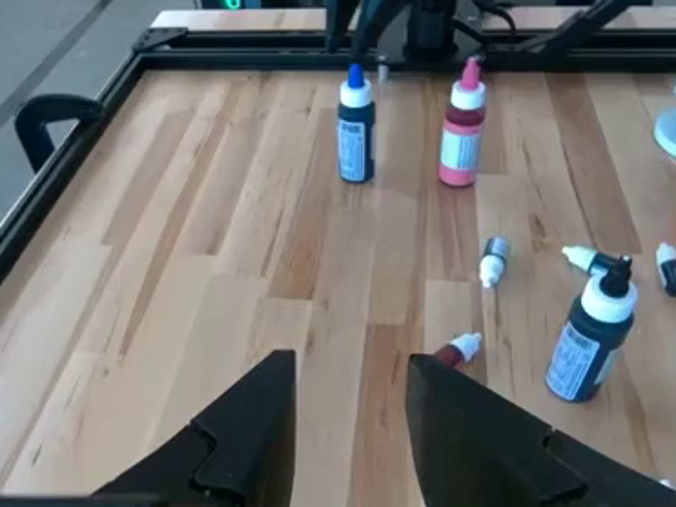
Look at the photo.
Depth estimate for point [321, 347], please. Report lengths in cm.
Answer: around 43.4 centimeters
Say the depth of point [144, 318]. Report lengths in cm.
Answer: around 45.9 centimeters
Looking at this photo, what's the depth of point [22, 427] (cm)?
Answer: around 39.1 centimeters
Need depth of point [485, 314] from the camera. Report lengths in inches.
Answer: around 17.7 inches
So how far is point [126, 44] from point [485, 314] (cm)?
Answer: around 264.6 centimeters
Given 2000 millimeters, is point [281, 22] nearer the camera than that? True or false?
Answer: true
